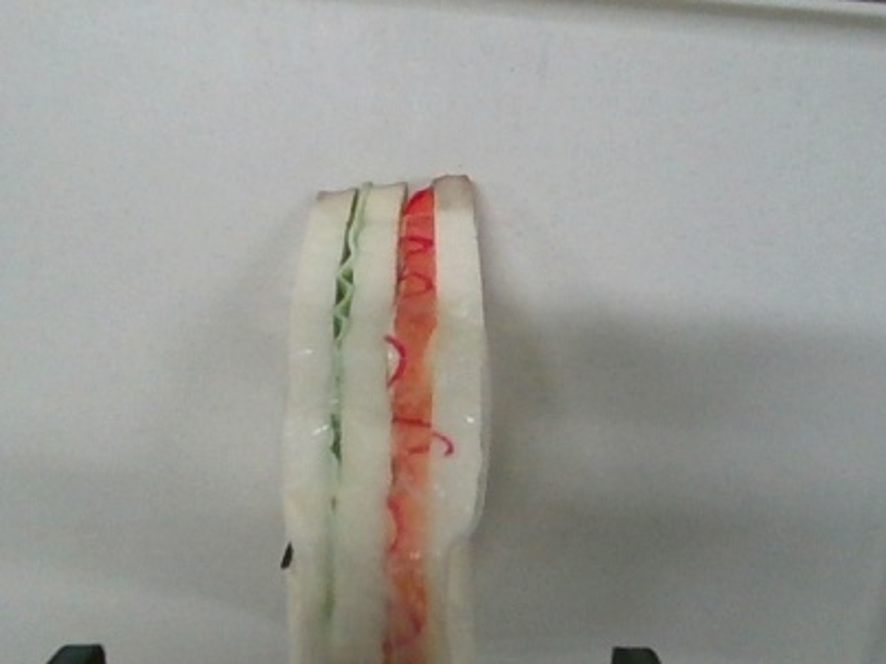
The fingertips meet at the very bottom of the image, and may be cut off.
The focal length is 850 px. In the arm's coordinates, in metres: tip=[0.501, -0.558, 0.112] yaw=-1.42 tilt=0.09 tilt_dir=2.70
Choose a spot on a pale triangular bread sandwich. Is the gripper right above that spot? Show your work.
Pale triangular bread sandwich: at (387, 450)
Spot straight below the gripper: (379, 594)
Offset right in the picture ≈ 0.001 m
Offset up in the picture ≈ 0.028 m
Picture right, in the arm's axes = (cos(yaw), sin(yaw)) = (cos(-1.42), sin(-1.42)) = (0.150, -0.989)
Picture up, in the arm's axes = (-sin(yaw), cos(yaw)) = (0.989, 0.150)
Move = offset right * picture right + offset up * picture up = 0.001 * (0.150, -0.989) + 0.028 * (0.989, 0.150) = (0.028, 0.003) m
New position = tip + move = (0.501, -0.558) + (0.028, 0.003) = (0.529, -0.555) m
Length of the move = sqrt(0.028^2 + 0.003^2) = 0.028 m
Lined up (within 0.02 m)? 0.028 >= 0.02, so no
